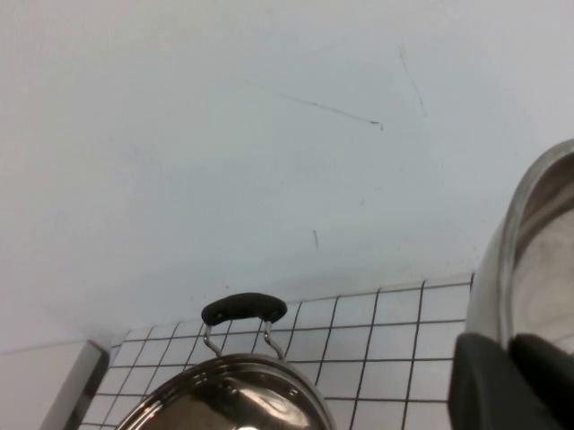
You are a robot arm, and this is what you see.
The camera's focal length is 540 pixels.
the depth at pixel (386, 257), in cm?

55.8 cm

How far off is pixel (246, 29) from whoever took this picture, in cm?

41.4 cm

Distance from pixel (80, 202) to pixel (424, 202), in cm?

37.0 cm

What's the distance from my viewpoint to pixel (424, 202), in cm?

49.4 cm

Pixel (391, 26) and pixel (66, 50): how much farther off is the second one, in cm?

7.9 cm

